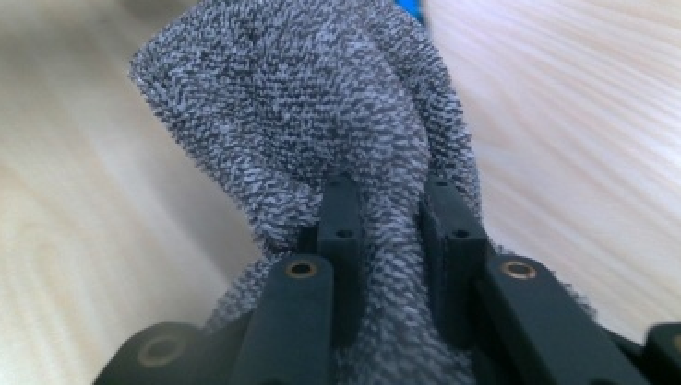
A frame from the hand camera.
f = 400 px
Which is the more faraway one, the spot at x=478, y=11 or the spot at x=408, y=350?
Answer:
the spot at x=478, y=11
How far does the camera sit from the spot at x=541, y=32?
Answer:
approximately 20.1 centimeters
Calculate the distance from the spot at x=508, y=28 to the spot at x=478, y=11.
Answer:
approximately 1.9 centimeters
The spot at x=209, y=164 — depth?
Answer:
approximately 9.2 centimeters
Find the distance between the spot at x=233, y=249 and the camera.
Answer:
approximately 15.4 centimeters
Need to know the nearer one: the spot at x=508, y=28 or the spot at x=63, y=323.
Answer:
the spot at x=63, y=323
Say how far the spot at x=408, y=350 is from the spot at x=209, y=164.
Answer:
approximately 5.8 centimeters
